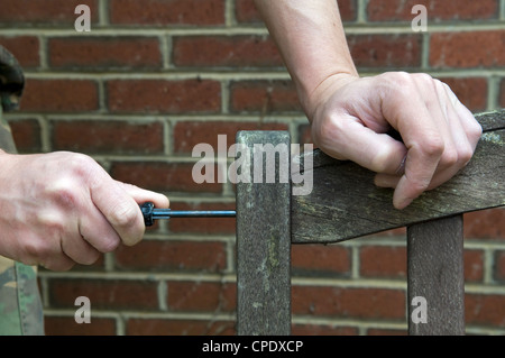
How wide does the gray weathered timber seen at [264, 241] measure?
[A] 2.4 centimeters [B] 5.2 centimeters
B
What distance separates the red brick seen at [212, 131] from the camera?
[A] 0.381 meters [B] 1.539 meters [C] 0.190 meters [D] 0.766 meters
B
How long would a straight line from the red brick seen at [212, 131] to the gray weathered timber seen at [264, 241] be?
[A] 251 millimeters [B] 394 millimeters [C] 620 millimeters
C
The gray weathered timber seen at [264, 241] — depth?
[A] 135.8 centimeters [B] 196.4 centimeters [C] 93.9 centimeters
C
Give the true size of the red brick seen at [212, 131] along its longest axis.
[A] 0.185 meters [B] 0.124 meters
A
